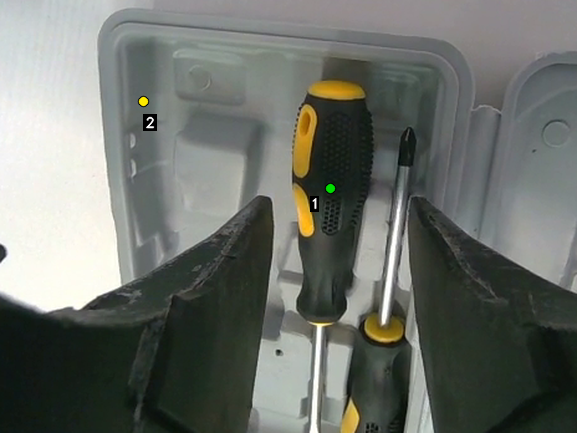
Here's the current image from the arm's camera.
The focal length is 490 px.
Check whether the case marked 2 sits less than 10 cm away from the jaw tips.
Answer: yes
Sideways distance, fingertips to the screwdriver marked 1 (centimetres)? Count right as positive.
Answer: -0.3
